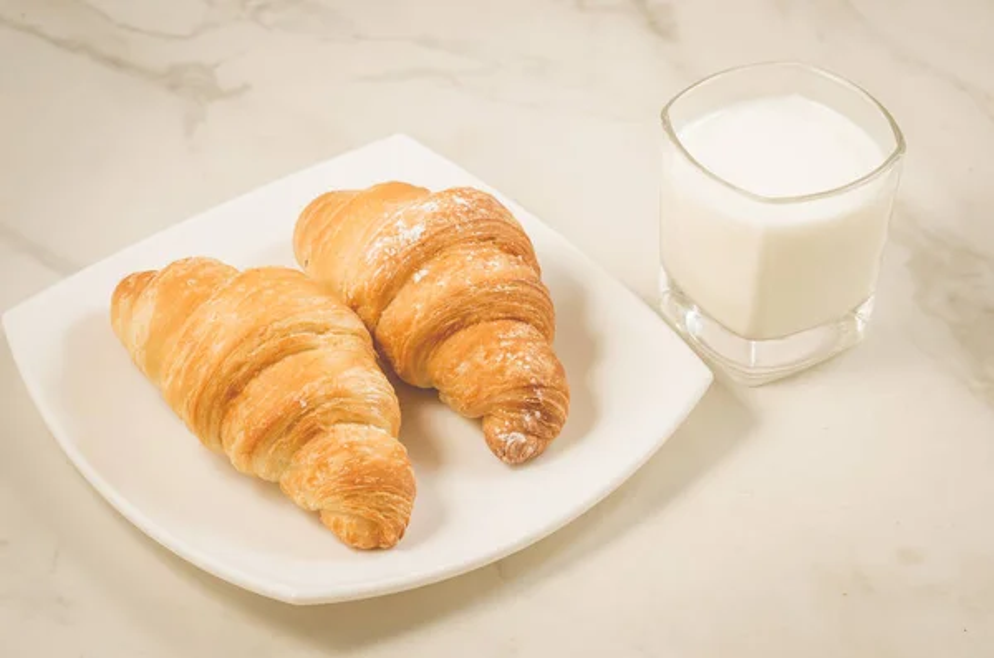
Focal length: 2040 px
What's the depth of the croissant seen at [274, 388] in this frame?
634 millimeters
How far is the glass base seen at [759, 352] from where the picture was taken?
698 millimeters
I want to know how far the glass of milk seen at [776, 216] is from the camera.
646 millimeters
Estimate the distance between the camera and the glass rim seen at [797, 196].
643 millimeters
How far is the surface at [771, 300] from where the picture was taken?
670 millimeters
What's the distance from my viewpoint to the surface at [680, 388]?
671 millimeters
